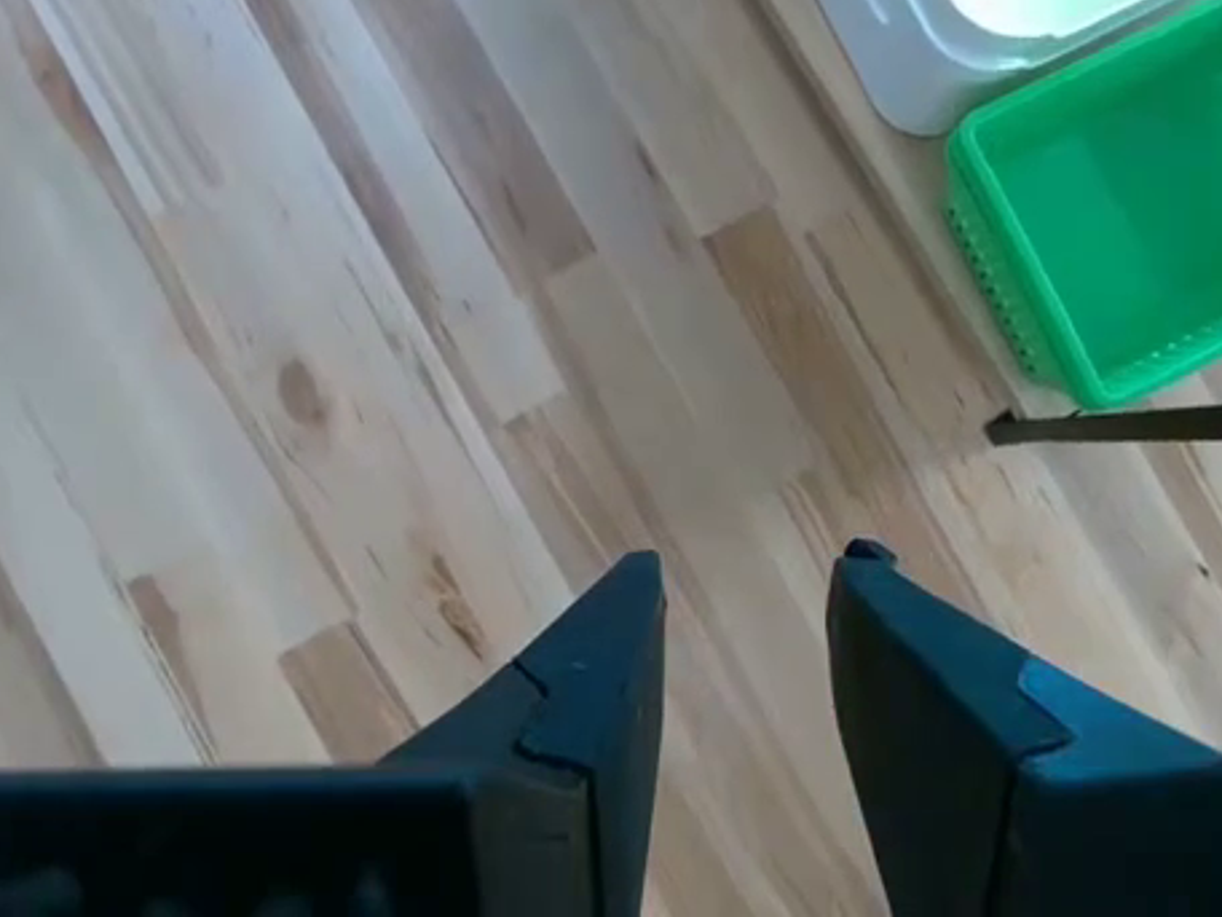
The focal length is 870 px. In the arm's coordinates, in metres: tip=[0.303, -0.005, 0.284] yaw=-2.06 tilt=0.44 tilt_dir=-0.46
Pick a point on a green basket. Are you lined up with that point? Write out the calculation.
Green basket: at (1199, 183)
Going straight down, the gripper lands at: (703, 529)
Gap right in the image ≈ 0.207 m
Gap up in the image ≈ 0.145 m
Image right, in the arm's axes = (cos(yaw), sin(yaw)) = (cos(-2.06), sin(-2.06)) = (-0.470, -0.883)
Image up, in the arm's axes = (-sin(yaw), cos(yaw)) = (0.883, -0.470)
Move = gap right × image right + gap up × image up = 0.207 × (-0.470, -0.883) + 0.145 × (0.883, -0.470) = (0.031, -0.251) m
Target = tip + move = (0.303, -0.005) + (0.031, -0.251) = (0.334, -0.256) m
Length of the move = √(0.031² + (-0.251)²) = 0.253 m
Lined up (within 0.02 m)? 0.253 ≥ 0.02, so no
